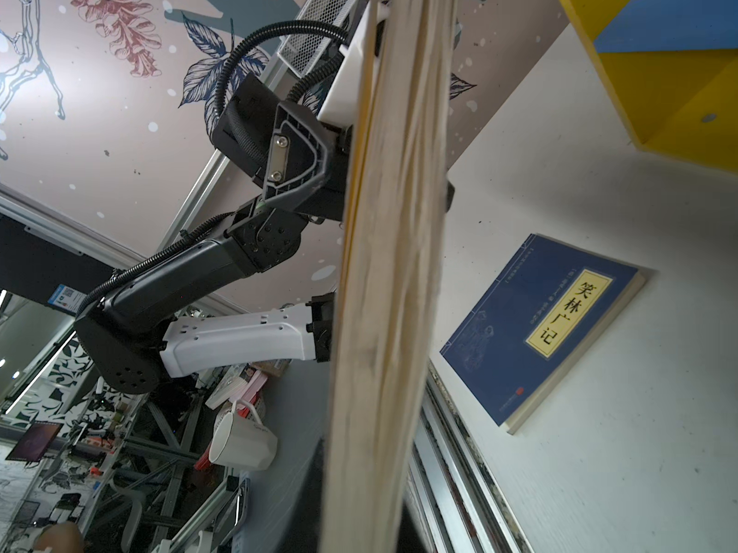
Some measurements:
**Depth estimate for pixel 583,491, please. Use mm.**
265 mm

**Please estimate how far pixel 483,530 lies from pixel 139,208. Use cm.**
73.3 cm

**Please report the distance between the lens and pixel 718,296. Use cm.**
26.2 cm

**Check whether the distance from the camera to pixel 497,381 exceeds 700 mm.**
No

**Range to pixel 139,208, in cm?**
59.9 cm

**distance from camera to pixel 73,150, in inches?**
20.8 in

